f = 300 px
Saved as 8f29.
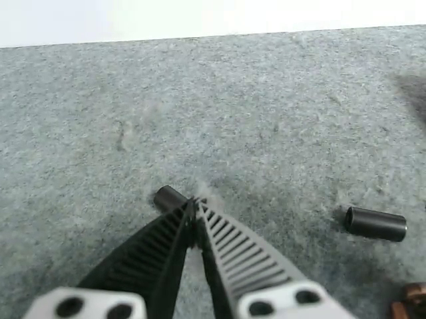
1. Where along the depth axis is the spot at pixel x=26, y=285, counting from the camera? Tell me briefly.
Roughly 19.1 centimeters.
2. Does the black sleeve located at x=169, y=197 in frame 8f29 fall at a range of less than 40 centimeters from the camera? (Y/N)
Y.
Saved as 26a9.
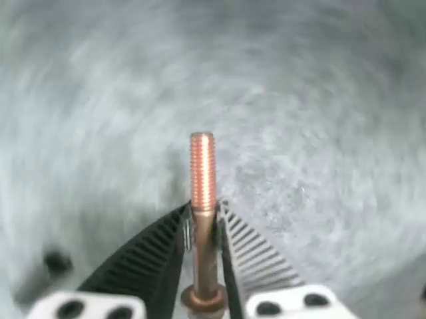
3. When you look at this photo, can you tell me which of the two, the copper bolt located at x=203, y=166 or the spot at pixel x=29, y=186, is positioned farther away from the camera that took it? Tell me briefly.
The farther one is the spot at pixel x=29, y=186.
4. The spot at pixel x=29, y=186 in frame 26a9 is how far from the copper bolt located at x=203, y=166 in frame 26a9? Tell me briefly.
Looks like 10.3 centimeters.
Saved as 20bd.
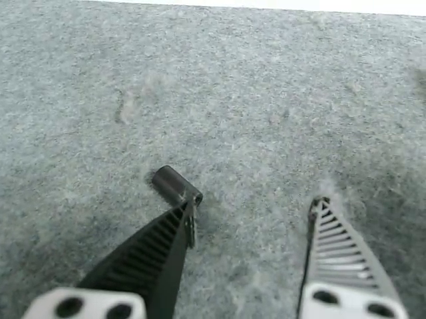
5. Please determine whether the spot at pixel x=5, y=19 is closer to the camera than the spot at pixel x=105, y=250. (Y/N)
N.
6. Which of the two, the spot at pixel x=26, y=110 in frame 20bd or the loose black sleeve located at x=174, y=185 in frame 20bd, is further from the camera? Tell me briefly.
That's the spot at pixel x=26, y=110 in frame 20bd.
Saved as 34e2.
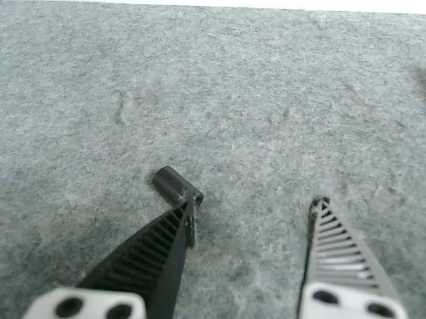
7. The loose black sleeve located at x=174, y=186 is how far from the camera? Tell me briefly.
Roughly 20.2 centimeters.
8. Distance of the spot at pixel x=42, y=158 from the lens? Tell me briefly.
Close to 23.4 centimeters.
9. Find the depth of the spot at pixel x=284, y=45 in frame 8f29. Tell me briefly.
The camera is 38.7 centimeters from the spot at pixel x=284, y=45 in frame 8f29.
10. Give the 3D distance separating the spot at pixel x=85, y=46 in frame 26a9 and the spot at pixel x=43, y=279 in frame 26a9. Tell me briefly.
About 13.9 centimeters.
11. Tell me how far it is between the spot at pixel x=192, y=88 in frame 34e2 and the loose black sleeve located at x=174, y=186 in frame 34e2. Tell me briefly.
Roughly 12.2 centimeters.
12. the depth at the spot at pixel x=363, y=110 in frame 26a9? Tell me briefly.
That's 13.7 centimeters.
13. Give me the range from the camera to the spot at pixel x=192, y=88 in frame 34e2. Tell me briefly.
Around 28.8 centimeters.
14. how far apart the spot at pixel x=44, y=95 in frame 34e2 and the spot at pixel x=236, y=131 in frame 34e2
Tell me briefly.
Just about 18.2 centimeters.
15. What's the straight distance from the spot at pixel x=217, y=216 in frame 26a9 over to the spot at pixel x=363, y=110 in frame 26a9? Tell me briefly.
Around 8.2 centimeters, point to point.
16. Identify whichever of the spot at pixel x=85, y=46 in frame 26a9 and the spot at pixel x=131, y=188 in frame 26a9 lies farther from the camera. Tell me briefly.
The spot at pixel x=131, y=188 in frame 26a9 is farther.
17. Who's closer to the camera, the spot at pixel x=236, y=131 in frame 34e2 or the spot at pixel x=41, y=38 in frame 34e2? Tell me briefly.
That's the spot at pixel x=236, y=131 in frame 34e2.
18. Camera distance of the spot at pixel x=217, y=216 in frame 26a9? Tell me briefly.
That's 11.7 centimeters.
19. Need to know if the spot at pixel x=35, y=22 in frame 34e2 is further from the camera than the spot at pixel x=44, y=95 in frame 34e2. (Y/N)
Y.
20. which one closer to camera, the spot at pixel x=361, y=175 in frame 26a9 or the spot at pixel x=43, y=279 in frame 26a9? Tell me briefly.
The spot at pixel x=361, y=175 in frame 26a9 is the nearer one.
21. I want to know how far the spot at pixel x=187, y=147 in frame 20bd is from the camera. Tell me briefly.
About 24.0 centimeters.
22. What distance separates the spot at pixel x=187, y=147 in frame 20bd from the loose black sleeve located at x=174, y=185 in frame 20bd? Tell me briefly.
About 4.7 centimeters.
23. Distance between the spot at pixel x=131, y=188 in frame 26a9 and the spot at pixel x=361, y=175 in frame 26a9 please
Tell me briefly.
~11.6 centimeters
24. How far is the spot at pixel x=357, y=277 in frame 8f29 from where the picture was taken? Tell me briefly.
I'd estimate 18.4 centimeters.
